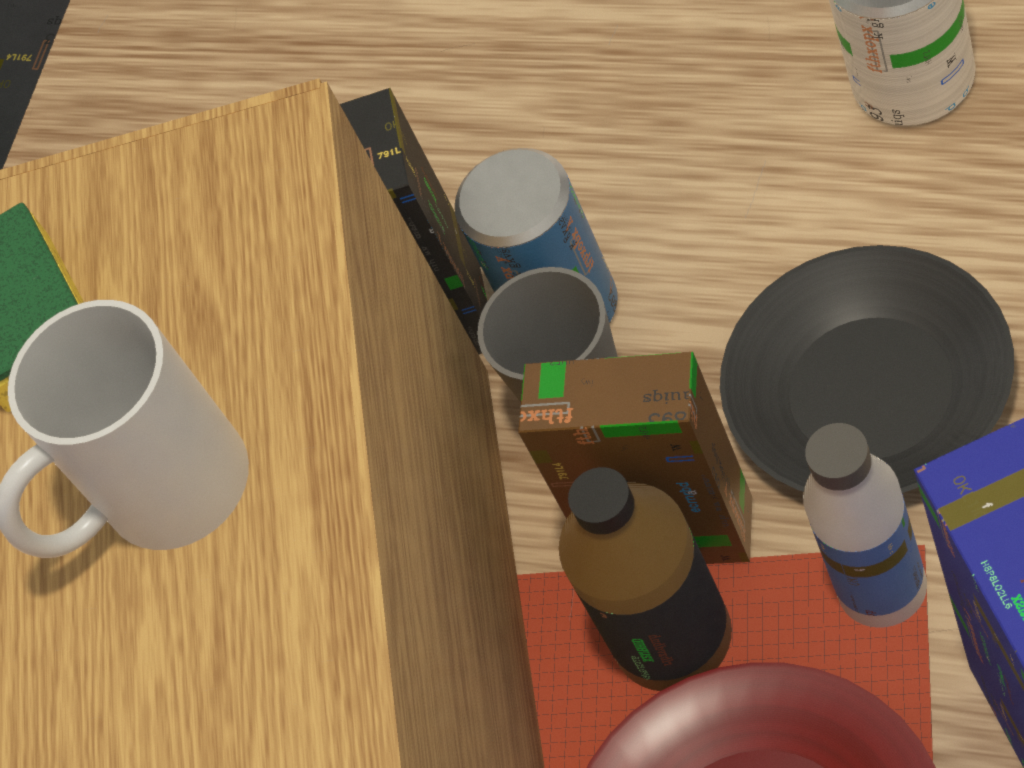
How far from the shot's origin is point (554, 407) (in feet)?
3.892

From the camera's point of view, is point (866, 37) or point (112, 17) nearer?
point (866, 37)

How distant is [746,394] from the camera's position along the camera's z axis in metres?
1.328

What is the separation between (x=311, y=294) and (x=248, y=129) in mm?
110

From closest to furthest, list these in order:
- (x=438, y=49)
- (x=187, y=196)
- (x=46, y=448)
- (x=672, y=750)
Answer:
(x=46, y=448)
(x=187, y=196)
(x=672, y=750)
(x=438, y=49)

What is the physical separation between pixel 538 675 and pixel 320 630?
301 mm

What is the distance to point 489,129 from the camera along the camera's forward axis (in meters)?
1.497

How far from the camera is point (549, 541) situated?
1.335m

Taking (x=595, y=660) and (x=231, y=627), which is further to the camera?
(x=595, y=660)

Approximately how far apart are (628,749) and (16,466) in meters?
0.396

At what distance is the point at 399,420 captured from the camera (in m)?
1.134

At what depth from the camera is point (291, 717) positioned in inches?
39.18

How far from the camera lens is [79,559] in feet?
3.495

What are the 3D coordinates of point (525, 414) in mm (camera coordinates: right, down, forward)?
(7, 15, 1189)

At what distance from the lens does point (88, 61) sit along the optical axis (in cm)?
162.4

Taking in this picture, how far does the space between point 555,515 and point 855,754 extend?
0.231m

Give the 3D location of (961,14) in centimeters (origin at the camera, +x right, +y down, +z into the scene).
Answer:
(25.7, -21.1, 135.7)
